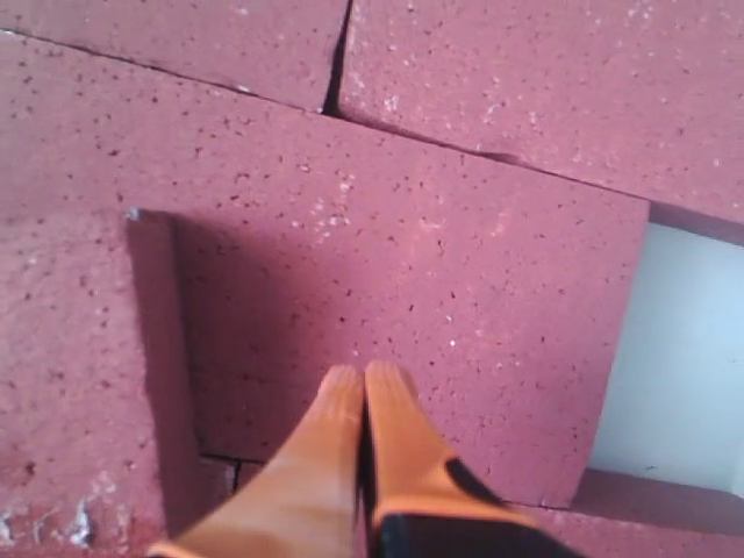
TCP lateral offset to the flat brick at pixel <442, 302> - Right by 2.7 centimetres
the flat brick at pixel <442, 302> forward separation from the gripper tips along the tool axis - 8.2 centimetres
